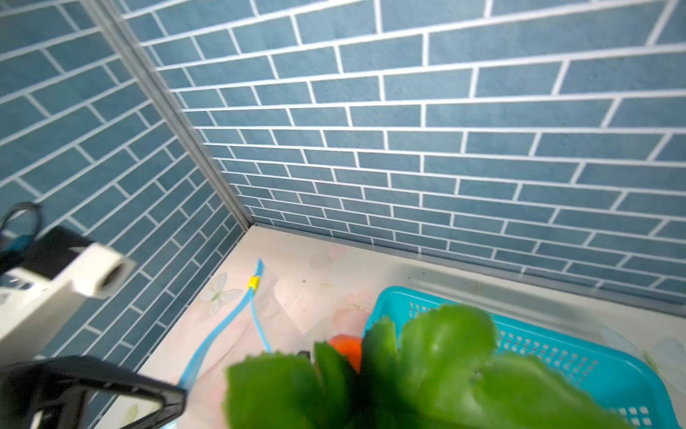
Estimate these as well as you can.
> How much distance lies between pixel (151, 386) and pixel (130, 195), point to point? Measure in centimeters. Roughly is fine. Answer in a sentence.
The distance separating pixel (151, 386) and pixel (130, 195) is roughly 52 centimeters.
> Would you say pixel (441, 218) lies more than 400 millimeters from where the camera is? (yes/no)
Yes.
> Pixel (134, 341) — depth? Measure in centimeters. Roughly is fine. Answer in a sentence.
The distance between the lens and pixel (134, 341) is 57 centimeters.
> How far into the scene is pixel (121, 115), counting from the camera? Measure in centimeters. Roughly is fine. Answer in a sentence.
Pixel (121, 115) is at a depth of 49 centimeters.
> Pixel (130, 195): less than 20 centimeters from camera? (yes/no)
No.
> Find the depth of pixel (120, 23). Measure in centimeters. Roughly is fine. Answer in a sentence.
Pixel (120, 23) sits 45 centimeters from the camera.
